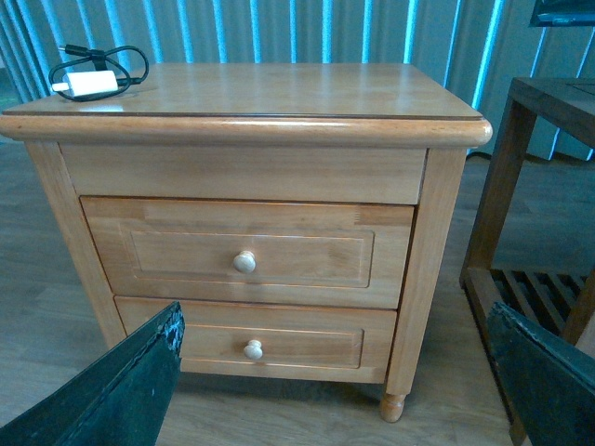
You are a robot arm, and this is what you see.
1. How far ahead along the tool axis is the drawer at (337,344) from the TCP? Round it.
Estimated 28 cm.
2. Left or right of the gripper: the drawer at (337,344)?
It's right for the drawer at (337,344).
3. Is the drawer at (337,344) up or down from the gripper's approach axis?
For pointing at the drawer at (337,344), the required vertical shift in the gripper's frame is down.
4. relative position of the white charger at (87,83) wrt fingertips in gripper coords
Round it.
23 cm left, 1 cm up and 34 cm forward to reach the white charger at (87,83).
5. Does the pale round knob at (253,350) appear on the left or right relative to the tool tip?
Should be left.
